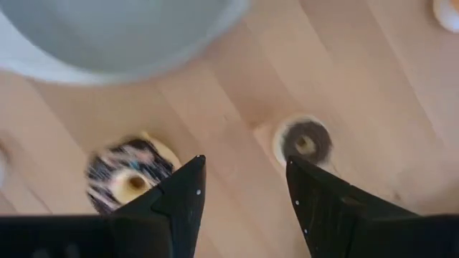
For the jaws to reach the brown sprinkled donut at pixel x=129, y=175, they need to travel 9.4 centimeters to the left, 4.9 centimeters down and 7.0 centimeters forward.
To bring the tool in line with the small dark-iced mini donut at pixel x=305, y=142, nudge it right.
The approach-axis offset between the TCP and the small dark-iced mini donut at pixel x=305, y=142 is 7.9 centimeters.
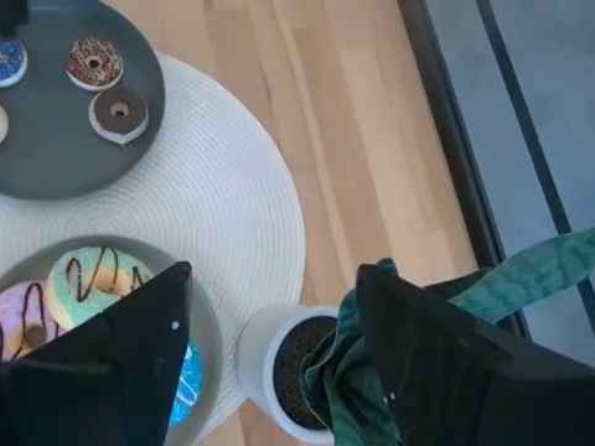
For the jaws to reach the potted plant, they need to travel 10.7 centimeters to the right, 4.5 centimeters down and 7.0 centimeters forward.
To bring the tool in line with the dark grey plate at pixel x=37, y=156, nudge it left.
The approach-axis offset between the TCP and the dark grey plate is 23.7 centimeters.
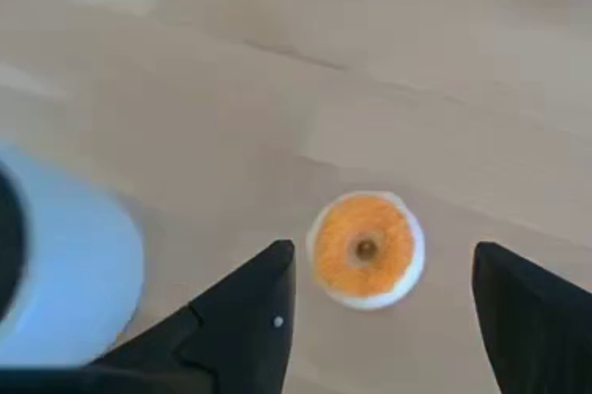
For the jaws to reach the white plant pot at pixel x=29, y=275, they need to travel 11.5 centimeters to the left, 3.0 centimeters down and 5.0 centimeters forward.
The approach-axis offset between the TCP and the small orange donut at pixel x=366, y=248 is 9.4 centimeters.
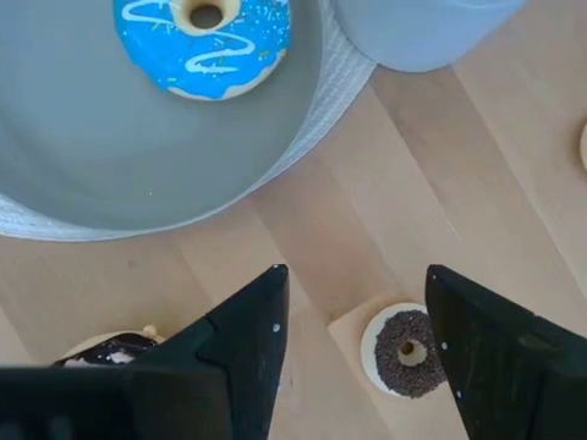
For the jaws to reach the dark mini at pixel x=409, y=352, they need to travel 3.0 centimeters to the right, 8.0 centimeters down and 7.1 centimeters forward.
